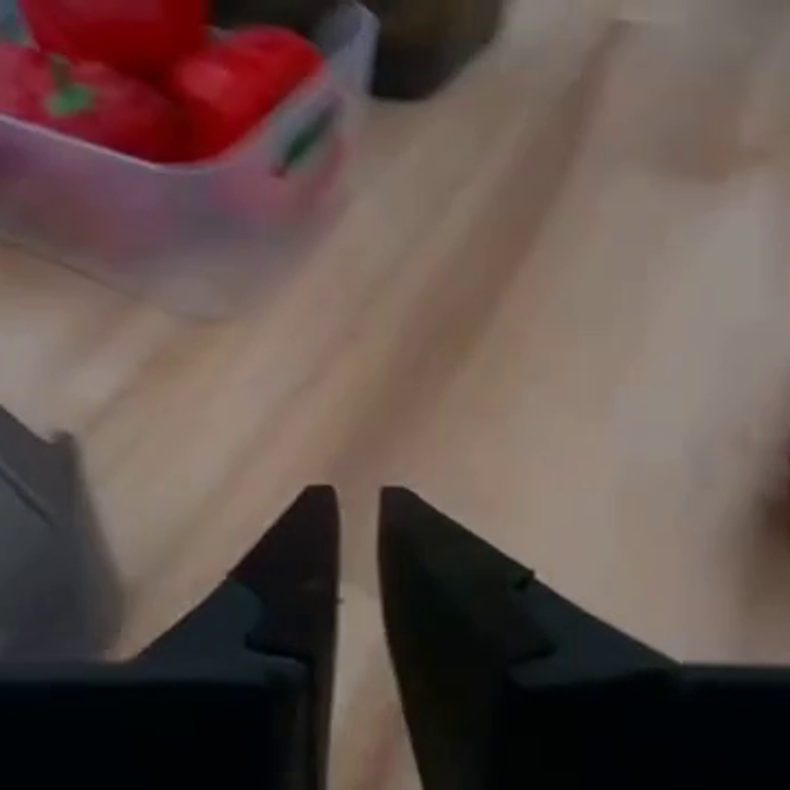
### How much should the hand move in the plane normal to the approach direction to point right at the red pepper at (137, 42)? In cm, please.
left by 8.0 cm and up by 9.6 cm

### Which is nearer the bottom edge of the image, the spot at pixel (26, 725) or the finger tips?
the spot at pixel (26, 725)

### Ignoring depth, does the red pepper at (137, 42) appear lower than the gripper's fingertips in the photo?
no

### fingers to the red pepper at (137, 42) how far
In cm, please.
26.4 cm

